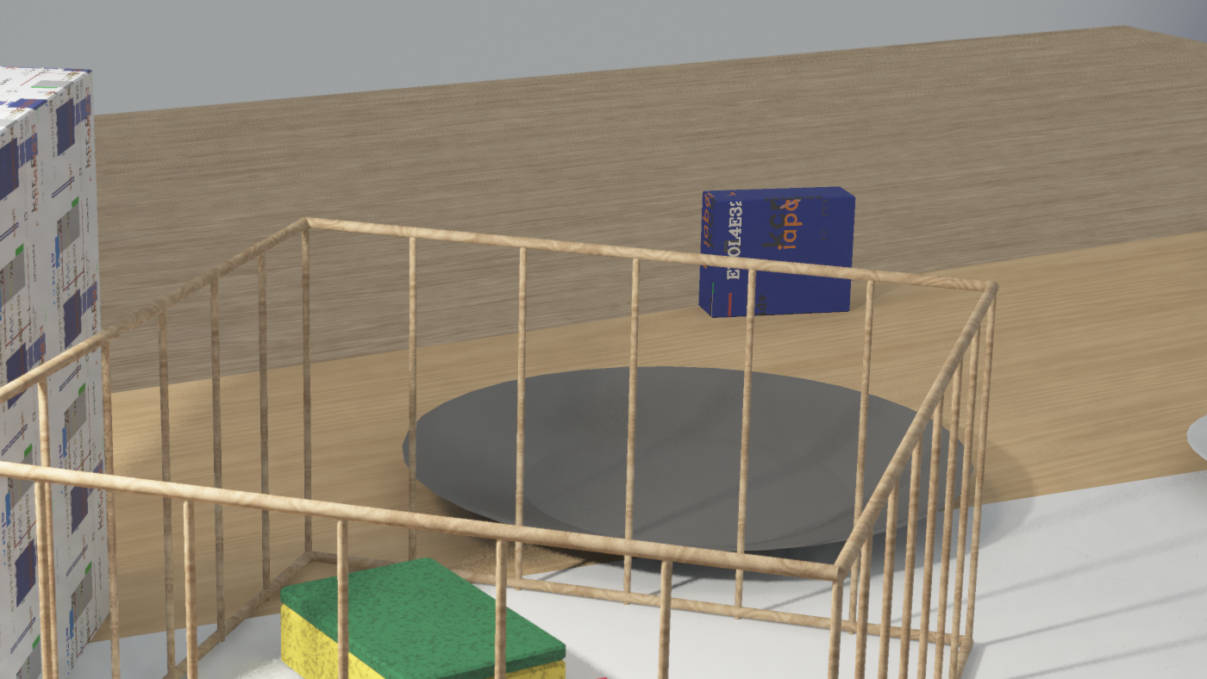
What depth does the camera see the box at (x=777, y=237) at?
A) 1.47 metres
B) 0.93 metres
A)

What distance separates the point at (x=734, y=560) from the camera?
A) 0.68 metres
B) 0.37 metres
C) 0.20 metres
A)

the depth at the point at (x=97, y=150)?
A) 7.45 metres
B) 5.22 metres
B)

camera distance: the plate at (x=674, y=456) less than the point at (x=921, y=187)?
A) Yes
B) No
A)

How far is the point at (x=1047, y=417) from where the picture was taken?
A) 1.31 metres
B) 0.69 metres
A)

